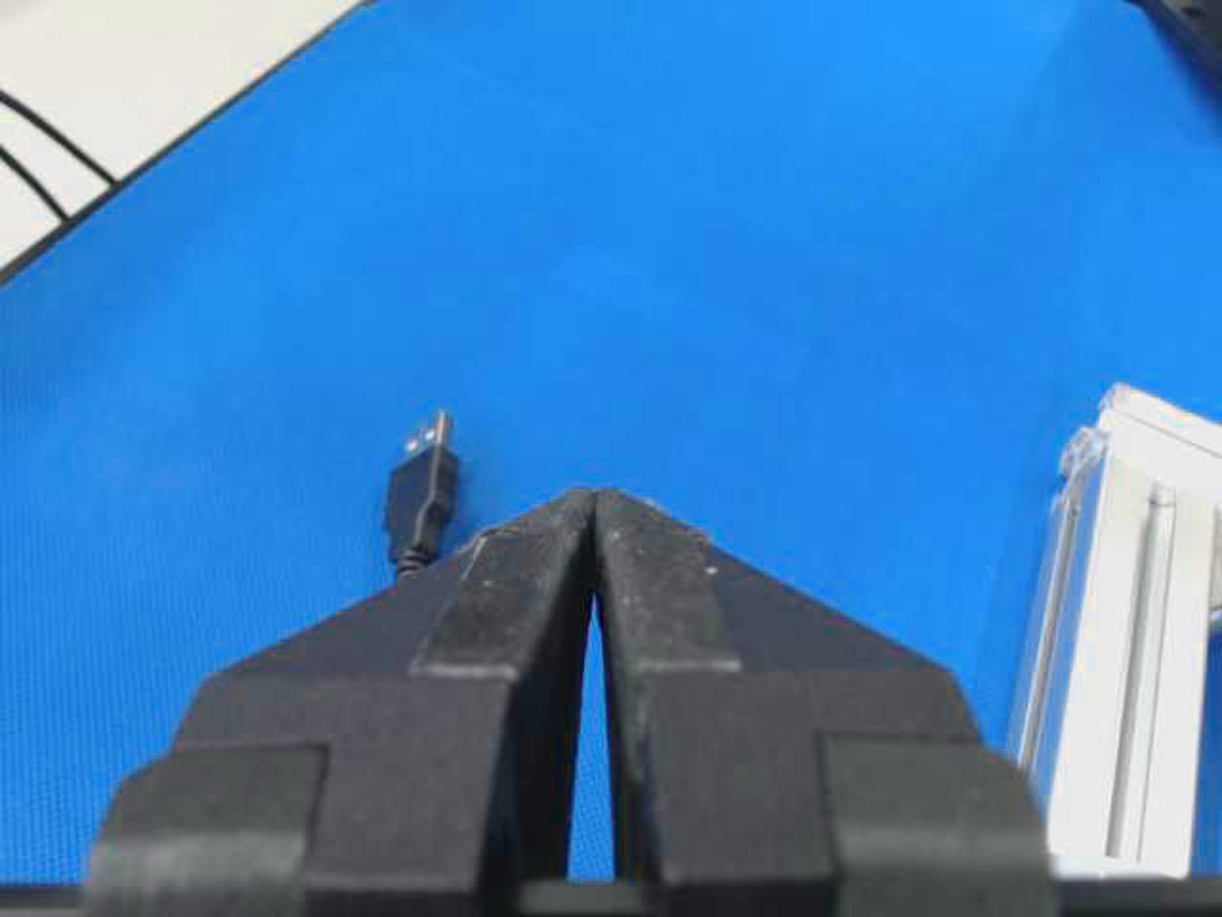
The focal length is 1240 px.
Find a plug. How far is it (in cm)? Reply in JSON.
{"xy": [422, 501], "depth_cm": 27.3}
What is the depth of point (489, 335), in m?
0.327
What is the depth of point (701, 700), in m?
0.077
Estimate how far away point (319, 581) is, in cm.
26.9
